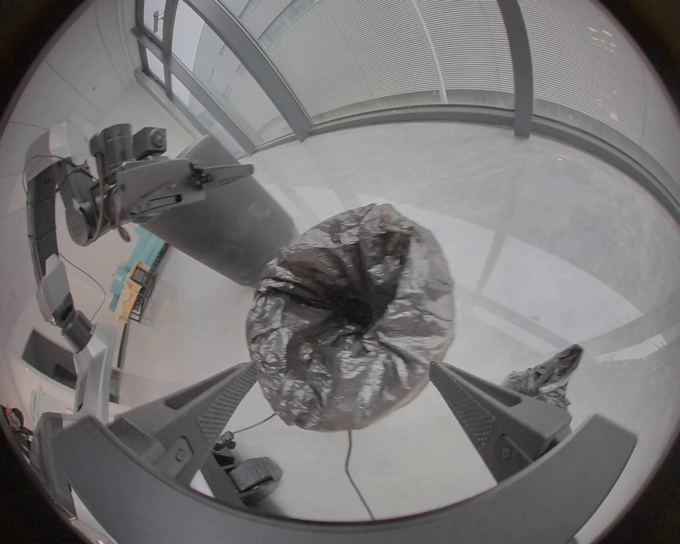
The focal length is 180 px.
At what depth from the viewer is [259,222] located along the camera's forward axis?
48.5 cm

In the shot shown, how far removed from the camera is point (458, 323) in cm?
31.2

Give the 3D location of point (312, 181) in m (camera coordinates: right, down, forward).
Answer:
(-0.129, -0.445, 0.838)

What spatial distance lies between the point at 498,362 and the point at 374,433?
262 millimetres

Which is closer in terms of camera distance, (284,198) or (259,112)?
(284,198)

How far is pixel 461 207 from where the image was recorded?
41.6 centimetres

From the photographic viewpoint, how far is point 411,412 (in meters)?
0.268

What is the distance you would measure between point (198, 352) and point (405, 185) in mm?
1072

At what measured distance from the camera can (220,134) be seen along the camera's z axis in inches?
87.14

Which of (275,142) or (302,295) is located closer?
(302,295)

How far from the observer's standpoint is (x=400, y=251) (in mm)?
187

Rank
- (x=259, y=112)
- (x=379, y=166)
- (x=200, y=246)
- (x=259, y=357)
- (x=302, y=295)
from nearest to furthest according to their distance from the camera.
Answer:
(x=259, y=357), (x=302, y=295), (x=200, y=246), (x=379, y=166), (x=259, y=112)

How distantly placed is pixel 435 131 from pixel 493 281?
2.357 ft

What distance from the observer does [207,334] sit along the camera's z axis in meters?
0.683

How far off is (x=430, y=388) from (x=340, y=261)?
28.5 cm

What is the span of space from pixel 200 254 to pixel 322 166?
73.6cm

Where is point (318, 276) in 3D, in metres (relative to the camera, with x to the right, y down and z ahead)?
(-0.027, 0.005, 0.245)

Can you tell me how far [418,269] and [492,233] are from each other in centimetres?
36.0

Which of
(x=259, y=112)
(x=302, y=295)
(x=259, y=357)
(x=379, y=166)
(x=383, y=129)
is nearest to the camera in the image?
(x=259, y=357)

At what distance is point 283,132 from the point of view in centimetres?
153.2

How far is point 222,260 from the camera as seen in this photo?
0.468m

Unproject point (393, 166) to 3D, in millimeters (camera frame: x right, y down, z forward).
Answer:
(206, -403, 619)
